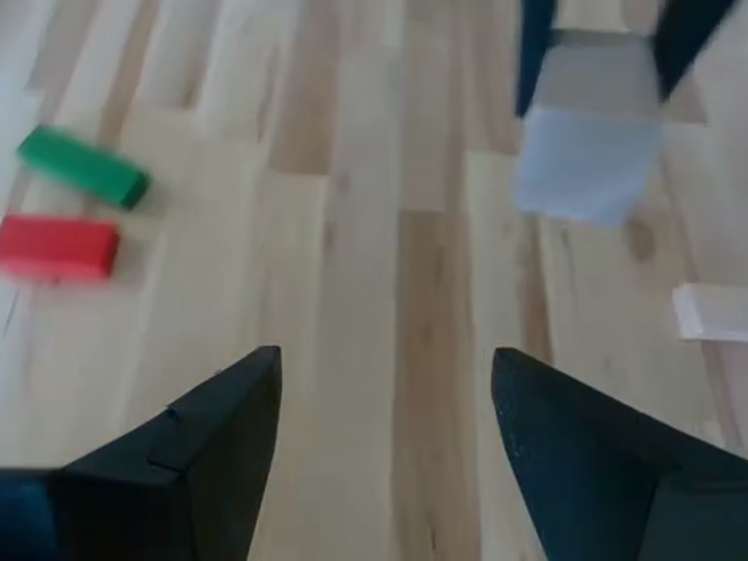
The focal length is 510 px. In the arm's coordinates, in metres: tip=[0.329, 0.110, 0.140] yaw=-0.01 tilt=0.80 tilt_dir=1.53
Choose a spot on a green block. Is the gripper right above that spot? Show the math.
Green block: at (98, 172)
Going straight down, the gripper lands at: (359, 460)
Error right in the picture ≈ -0.153 m
Error up in the picture ≈ 0.156 m
Picture right, in the arm's axes = (cos(yaw), sin(yaw)) = (cos(-0.01), sin(-0.01)) = (1.000, -0.010)
Picture up, in the arm's axes = (-sin(yaw), cos(yaw)) = (0.010, 1.000)
Move = error right × picture right + error up × picture up = -0.153 × (1.000, -0.010) + 0.156 × (0.010, 1.000) = (-0.151, 0.158) m
New position = tip + move = (0.329, 0.110) + (-0.151, 0.158) = (0.178, 0.268) m
Length of the move = √((-0.151)² + 0.158²) = 0.219 m
Lined up (within 0.02 m)? 0.219 ≥ 0.02, so no
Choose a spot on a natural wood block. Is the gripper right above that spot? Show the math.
Natural wood block: at (742, 314)
Going straight down, the gripper lands at: (359, 460)
Error right in the picture ≈ 0.215 m
Error up in the picture ≈ 0.077 m
Picture right, in the arm's axes = (cos(yaw), sin(yaw)) = (cos(-0.01), sin(-0.01)) = (1.000, -0.010)
Picture up, in the arm's axes = (-sin(yaw), cos(yaw)) = (0.010, 1.000)
Move = error right × picture right + error up × picture up = 0.215 × (1.000, -0.010) + 0.077 × (0.010, 1.000) = (0.216, 0.075) m
New position = tip + move = (0.329, 0.110) + (0.216, 0.075) = (0.545, 0.185) m
Length of the move = √(0.216² + 0.075²) = 0.229 m
Lined up (within 0.02 m)? 0.229 ≥ 0.02, so no
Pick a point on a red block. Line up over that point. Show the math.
Red block: at (50, 248)
Going straight down, the gripper lands at: (359, 460)
Error right in the picture ≈ -0.168 m
Error up in the picture ≈ 0.104 m
Picture right, in the arm's axes = (cos(yaw), sin(yaw)) = (cos(-0.01), sin(-0.01)) = (1.000, -0.010)
Picture up, in the arm's axes = (-sin(yaw), cos(yaw)) = (0.010, 1.000)
Move = error right × picture right + error up × picture up = -0.168 × (1.000, -0.010) + 0.104 × (0.010, 1.000) = (-0.167, 0.106) m
New position = tip + move = (0.329, 0.110) + (-0.167, 0.106) = (0.162, 0.216) m
Length of the move = √((-0.167)² + 0.106²) = 0.198 m
Lined up already (within 0.02 m)? 0.198 ≥ 0.02, so no
